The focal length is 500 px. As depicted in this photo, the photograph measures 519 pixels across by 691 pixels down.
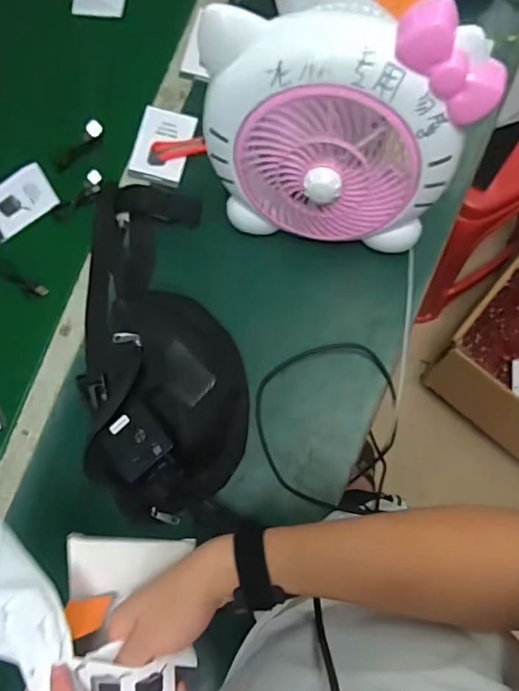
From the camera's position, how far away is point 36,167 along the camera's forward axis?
77.9 centimetres

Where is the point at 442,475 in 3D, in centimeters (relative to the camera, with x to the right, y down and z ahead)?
(48.6, 35.7, 126.4)

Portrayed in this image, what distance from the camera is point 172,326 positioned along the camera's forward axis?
2.029 feet

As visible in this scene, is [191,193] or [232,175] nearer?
[232,175]

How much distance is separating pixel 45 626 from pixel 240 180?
19.18 inches

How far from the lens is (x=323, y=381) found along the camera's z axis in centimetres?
65.2

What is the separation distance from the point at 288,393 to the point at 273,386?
0.072 ft

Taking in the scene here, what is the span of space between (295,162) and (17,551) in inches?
17.81

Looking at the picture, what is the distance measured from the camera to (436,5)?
0.451 m

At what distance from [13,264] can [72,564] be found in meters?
0.515

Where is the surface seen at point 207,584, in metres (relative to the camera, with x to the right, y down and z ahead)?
(-0.035, 0.164, 0.308)

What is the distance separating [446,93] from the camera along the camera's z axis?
48.3cm

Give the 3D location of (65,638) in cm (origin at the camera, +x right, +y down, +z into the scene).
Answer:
(-13.4, 20.2, 30.4)

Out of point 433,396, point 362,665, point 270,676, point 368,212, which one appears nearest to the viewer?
point 362,665

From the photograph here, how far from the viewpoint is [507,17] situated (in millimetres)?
810

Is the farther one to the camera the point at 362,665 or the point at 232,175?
the point at 232,175

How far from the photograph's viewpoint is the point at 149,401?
1.962ft

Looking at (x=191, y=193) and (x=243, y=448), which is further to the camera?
(x=191, y=193)

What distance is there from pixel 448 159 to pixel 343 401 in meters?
0.279

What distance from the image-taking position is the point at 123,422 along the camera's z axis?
1.972ft

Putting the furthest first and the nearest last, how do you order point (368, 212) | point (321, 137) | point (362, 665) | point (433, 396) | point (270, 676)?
point (433, 396), point (368, 212), point (321, 137), point (270, 676), point (362, 665)

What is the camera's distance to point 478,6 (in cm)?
82.1

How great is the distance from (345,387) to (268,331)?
0.568 feet
